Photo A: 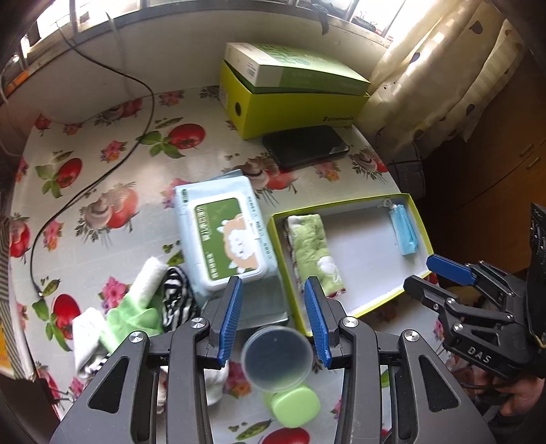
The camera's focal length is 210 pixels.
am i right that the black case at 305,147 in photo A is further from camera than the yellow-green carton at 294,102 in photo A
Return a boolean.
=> true
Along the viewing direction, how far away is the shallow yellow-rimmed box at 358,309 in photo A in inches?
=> 10.4
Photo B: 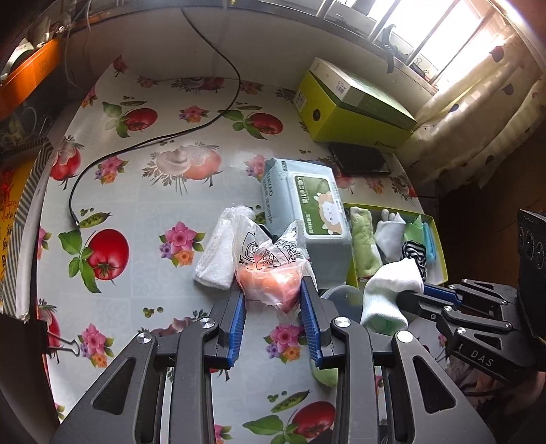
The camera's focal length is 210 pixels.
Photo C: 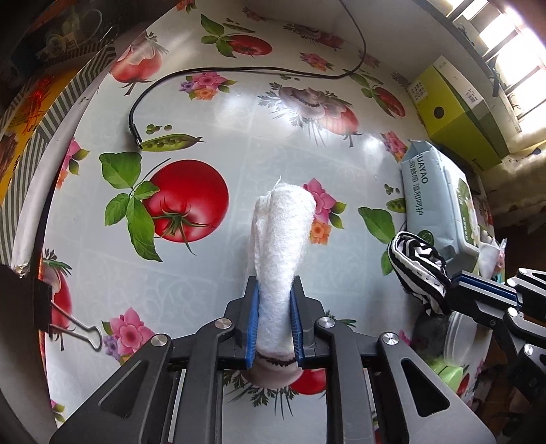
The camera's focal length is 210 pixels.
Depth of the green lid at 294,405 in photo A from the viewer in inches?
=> 6.1
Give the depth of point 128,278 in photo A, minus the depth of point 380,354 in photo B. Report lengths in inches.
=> 6.1
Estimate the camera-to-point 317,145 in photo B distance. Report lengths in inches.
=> 15.6
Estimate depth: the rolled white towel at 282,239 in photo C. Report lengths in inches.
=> 4.5
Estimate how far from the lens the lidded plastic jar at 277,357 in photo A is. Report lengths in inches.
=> 6.9
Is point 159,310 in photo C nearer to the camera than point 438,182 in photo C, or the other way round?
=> point 159,310 in photo C
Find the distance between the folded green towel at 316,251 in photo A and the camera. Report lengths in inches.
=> 9.9
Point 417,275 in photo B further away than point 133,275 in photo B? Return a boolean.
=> false
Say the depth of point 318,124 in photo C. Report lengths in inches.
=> 7.9
